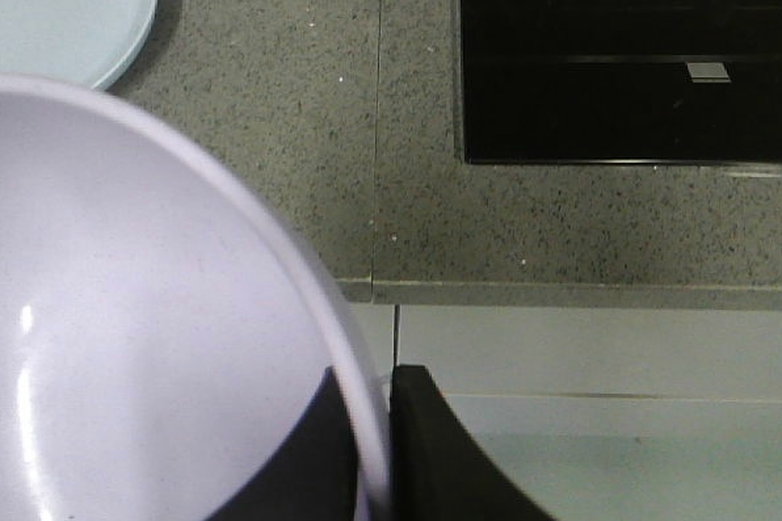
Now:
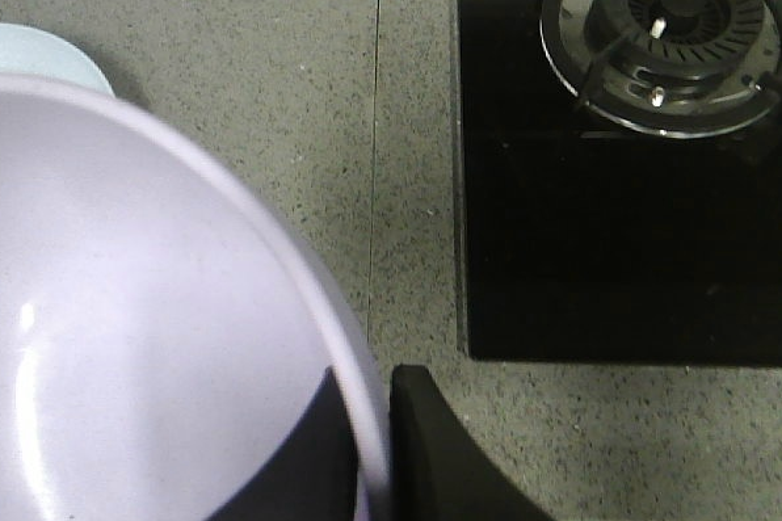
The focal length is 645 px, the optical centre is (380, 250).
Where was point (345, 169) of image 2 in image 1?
[356, 15]
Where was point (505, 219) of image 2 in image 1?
[498, 53]
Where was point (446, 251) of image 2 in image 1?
[446, 79]
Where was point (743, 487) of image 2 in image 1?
[701, 257]
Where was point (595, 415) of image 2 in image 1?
[573, 204]
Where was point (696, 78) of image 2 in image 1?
out of view
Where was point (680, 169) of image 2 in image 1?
[653, 12]
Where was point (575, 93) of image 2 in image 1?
out of view
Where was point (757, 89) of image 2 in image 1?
out of view
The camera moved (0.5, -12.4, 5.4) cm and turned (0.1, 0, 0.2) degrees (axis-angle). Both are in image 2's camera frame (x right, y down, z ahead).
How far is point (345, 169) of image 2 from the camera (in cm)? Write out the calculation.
In image 1: (356, 15)
Lens distortion: small
Corrected for the turn = (356, 15) rotated by (-0.1, 0, -0.2) degrees = (355, 16)
Disparity in y = 16 - 169 = -153 px
Pixels from centre = 16 - 250 = -234 px
Depth = (focal length * move down - pixels from centre * move ahead) / disparity = (645 * (-12.4) - (-234) * 5.4) / (-153) = (-7998 - (-1263.6)) / (-153) = -6734.4 / (-153) = 44.0 cm
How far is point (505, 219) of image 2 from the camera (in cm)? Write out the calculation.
In image 1: (498, 53)
Lens distortion: small
Corrected for the turn = (498, 53) rotated by (-0.1, 0, -0.2) degrees = (497, 54)
Disparity in y = 54 - 219 = -165 px
Pixels from centre = 54 - 250 = -196 px
Depth = (focal length * move down - pixels from centre * move ahead) / disparity = (645 * (-12.4) - (-196) * 5.4) / (-165) = (-7998 - (-1058.4)) / (-165) = -6939.6 / (-165) = 42.1 cm
